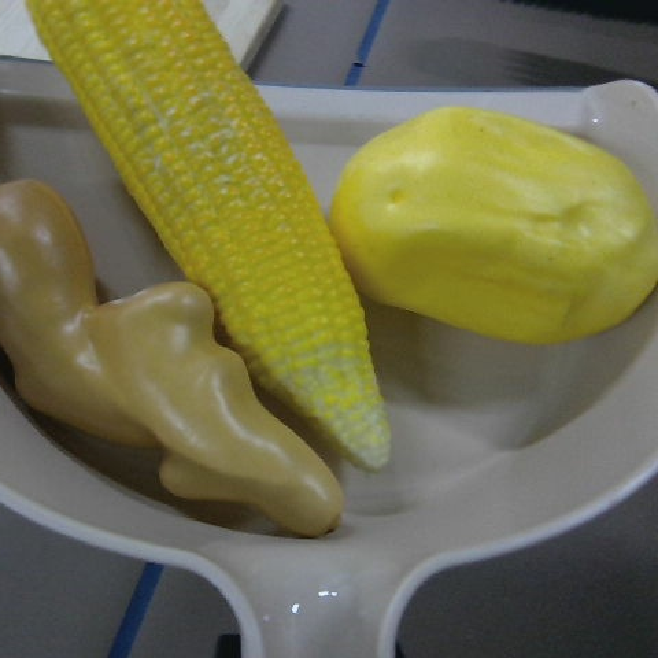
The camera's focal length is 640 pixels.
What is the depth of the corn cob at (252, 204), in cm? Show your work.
Physical span ≈ 4.4 cm
Edges: (170, 253), (304, 175)
Apparent span = √((304 - 170)² + (253 - 175)²) = 155 px
Depth = focal length × physical span / apparent span = 640 × 4.4 / 155 = 18.2 cm
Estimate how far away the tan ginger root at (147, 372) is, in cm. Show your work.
Physical span ≈ 4.6 cm
Edges: (105, 437), (203, 290)
Apparent span = √((203 - 105)² + (437 - 290)²) = 177 px
Depth = focal length × physical span / apparent span = 640 × 4.6 / 177 = 16.6 cm
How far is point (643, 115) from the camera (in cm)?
20.0
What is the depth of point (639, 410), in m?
0.166
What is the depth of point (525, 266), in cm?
16.3
